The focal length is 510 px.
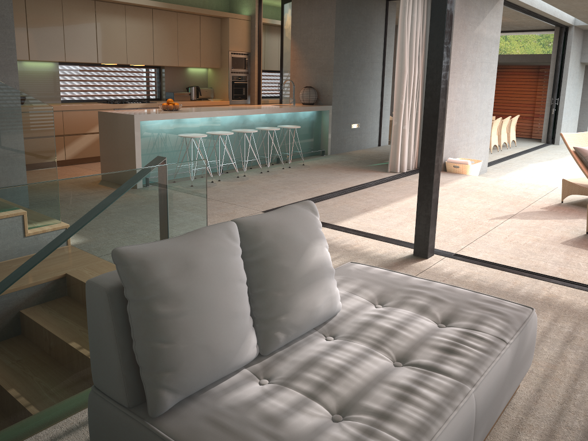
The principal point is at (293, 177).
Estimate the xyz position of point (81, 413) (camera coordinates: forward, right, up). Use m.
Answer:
(2.08, -0.87, -0.97)

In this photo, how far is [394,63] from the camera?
49.0ft

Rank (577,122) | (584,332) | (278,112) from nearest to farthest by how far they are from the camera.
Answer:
(584,332)
(278,112)
(577,122)

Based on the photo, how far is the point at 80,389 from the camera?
2.08 m

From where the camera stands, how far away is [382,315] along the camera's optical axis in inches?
83.5

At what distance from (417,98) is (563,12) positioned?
7.45 meters

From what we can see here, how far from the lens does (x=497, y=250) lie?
4.29 metres

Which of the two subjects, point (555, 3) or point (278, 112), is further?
point (555, 3)

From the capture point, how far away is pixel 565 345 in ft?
8.90

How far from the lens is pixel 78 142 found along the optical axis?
7695 mm

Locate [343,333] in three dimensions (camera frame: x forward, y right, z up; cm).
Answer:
(201, 20, -62)

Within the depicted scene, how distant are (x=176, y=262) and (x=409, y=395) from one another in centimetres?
83

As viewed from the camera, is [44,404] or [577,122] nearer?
[44,404]

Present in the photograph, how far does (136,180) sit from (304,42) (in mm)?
7700

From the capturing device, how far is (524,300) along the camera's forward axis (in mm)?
3269

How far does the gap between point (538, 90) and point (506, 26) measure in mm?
5339

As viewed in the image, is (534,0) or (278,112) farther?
(534,0)

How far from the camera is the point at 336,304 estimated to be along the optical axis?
82.3 inches

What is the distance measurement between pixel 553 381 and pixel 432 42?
7.81ft

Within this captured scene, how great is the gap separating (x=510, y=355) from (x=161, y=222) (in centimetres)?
154

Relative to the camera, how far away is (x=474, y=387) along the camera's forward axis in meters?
1.66

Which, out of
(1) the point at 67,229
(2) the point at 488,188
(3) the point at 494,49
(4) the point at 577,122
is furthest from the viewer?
(4) the point at 577,122

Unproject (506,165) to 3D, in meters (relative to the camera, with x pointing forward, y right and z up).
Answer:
(10.69, 4.48, 0.27)
